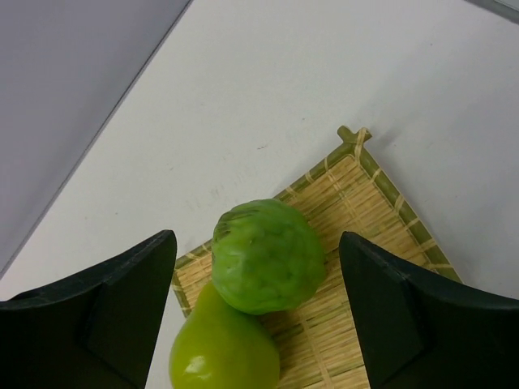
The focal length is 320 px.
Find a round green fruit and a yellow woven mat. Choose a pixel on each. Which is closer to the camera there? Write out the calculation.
Round green fruit: at (268, 255), depth: about 18.4 cm
Yellow woven mat: at (381, 203), depth: about 20.7 cm
Compare the depths: 18.4 < 20.7
Closer: round green fruit
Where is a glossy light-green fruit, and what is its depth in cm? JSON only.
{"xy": [223, 348], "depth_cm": 18.8}
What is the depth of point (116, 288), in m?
0.089
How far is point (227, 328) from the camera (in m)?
0.196
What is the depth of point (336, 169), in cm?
22.5
